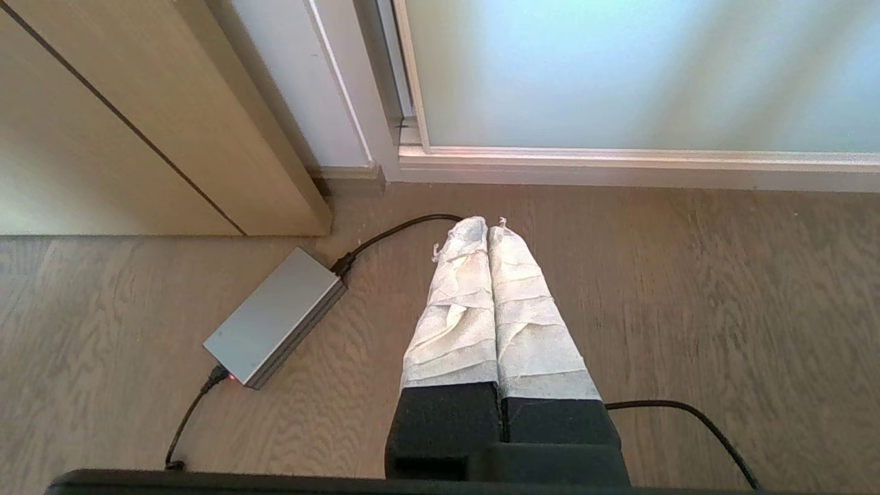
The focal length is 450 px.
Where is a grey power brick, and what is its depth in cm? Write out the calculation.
Location: (275, 315)
Edge pixels: (227, 371), (322, 265)
Size in pixels = sqrt((322 - 227)^2 + (371 - 265)^2) = 142 px
Physical size ≈ 21.8 cm
Depth = focal length * physical size / size in pixels = 450 * 21.8 / 142 = 69.1 cm
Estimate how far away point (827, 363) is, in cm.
68.1
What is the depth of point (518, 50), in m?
0.595
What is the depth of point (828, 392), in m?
0.663
